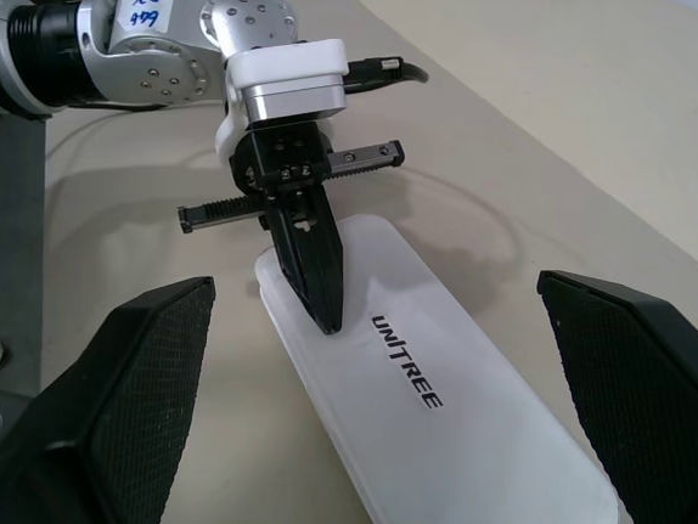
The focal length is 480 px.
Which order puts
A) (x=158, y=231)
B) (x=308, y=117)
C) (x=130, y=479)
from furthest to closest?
(x=158, y=231)
(x=308, y=117)
(x=130, y=479)

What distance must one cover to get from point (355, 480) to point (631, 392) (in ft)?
0.522

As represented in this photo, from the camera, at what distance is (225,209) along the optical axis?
26.5 centimetres

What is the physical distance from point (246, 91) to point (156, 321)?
16.1cm

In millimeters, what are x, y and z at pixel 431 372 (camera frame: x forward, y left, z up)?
(236, -40, -54)

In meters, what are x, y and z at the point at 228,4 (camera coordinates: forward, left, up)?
(0.252, 0.066, 0.140)

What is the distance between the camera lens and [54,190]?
1.206 feet

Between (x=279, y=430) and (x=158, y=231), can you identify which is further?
(x=158, y=231)

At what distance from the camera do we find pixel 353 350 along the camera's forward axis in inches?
9.69

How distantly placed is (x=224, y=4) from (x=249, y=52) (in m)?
0.076

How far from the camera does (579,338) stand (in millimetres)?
88

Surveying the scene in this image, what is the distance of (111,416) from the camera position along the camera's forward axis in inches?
2.29

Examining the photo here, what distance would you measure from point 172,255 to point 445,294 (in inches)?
7.11

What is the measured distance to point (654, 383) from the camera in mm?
68

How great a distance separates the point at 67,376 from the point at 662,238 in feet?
1.180

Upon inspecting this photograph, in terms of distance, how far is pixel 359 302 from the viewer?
0.268 m

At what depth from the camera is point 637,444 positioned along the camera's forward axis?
0.072m

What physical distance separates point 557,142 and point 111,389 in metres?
0.415

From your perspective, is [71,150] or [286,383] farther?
[71,150]

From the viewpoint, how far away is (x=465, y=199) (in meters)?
0.347

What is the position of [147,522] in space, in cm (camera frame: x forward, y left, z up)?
(6.7, 2.9, -3.7)

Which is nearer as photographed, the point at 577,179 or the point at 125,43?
the point at 125,43

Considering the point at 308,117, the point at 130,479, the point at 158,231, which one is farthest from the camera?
the point at 158,231
